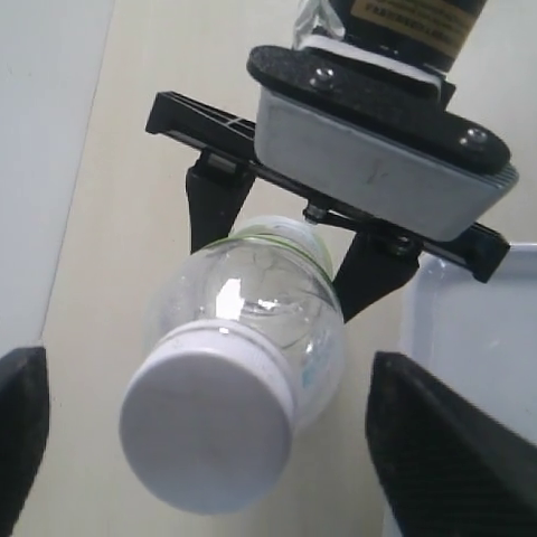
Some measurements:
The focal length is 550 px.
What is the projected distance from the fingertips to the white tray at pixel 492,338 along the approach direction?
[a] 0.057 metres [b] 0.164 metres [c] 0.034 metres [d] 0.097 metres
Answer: [b] 0.164 metres
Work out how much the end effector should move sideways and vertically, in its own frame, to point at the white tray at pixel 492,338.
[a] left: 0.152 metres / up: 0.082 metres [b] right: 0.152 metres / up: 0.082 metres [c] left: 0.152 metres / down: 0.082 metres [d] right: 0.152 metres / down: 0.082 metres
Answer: [d] right: 0.152 metres / down: 0.082 metres
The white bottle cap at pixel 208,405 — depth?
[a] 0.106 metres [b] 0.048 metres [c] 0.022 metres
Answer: [a] 0.106 metres
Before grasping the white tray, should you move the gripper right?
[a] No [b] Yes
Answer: [b] Yes
